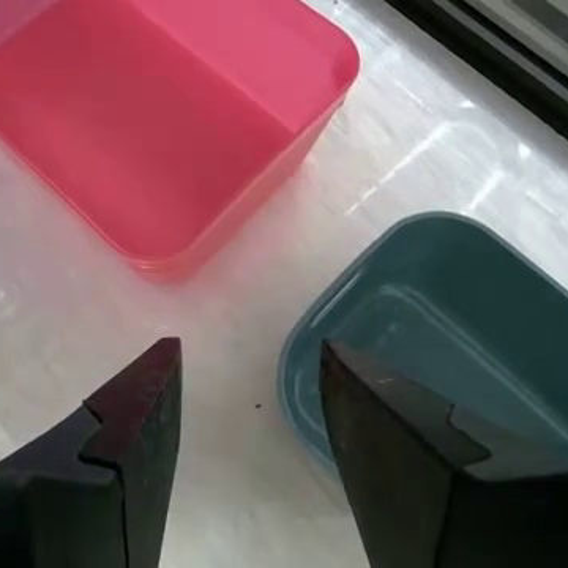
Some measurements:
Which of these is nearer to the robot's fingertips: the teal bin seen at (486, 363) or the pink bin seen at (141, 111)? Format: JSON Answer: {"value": "teal bin"}
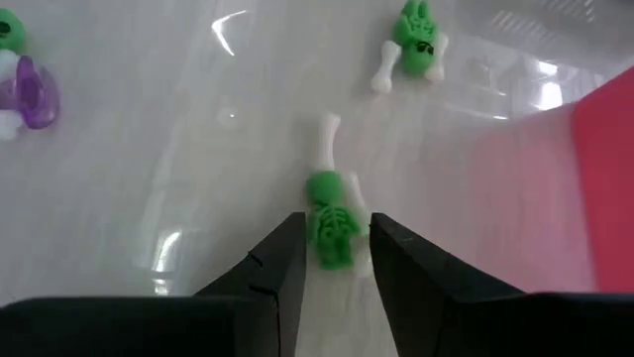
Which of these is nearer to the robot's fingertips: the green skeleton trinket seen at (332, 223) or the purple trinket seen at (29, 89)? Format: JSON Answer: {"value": "green skeleton trinket"}
